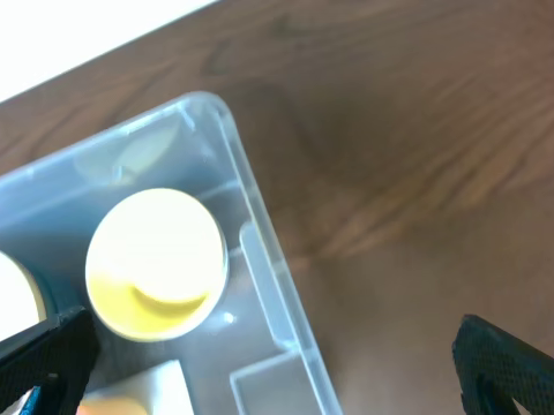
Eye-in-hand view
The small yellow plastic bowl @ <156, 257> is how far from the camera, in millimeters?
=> approximately 341 mm
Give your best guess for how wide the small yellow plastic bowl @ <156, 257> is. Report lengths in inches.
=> approximately 4.5 in
